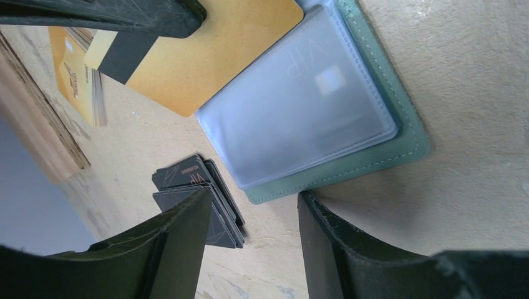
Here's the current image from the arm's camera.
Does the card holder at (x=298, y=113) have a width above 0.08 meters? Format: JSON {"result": false}
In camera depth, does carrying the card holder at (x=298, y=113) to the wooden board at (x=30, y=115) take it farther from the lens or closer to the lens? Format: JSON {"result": "farther"}
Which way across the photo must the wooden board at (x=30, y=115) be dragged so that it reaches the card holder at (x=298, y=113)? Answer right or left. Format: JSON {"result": "right"}
